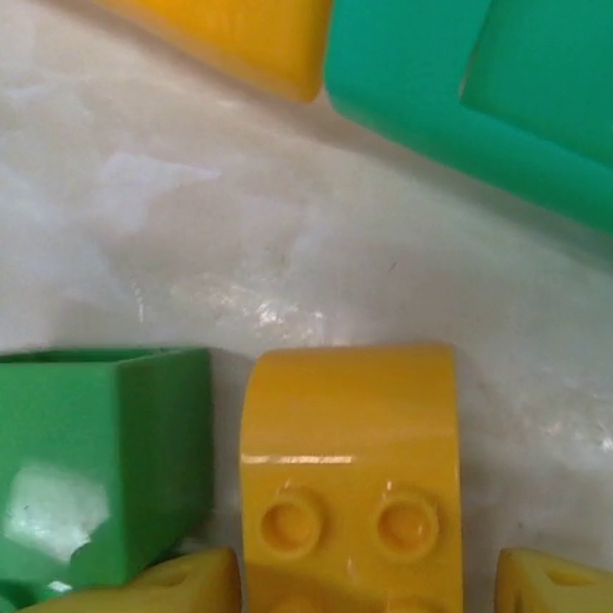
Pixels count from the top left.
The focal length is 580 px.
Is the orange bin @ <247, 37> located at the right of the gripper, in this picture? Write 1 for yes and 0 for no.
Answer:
0
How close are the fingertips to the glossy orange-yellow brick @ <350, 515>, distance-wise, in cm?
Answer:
Around 1.9 cm
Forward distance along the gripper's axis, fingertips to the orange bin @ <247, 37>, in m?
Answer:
Around 0.006 m
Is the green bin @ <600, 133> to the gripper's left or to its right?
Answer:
Right
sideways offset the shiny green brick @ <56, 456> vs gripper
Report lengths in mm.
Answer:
Left by 41 mm
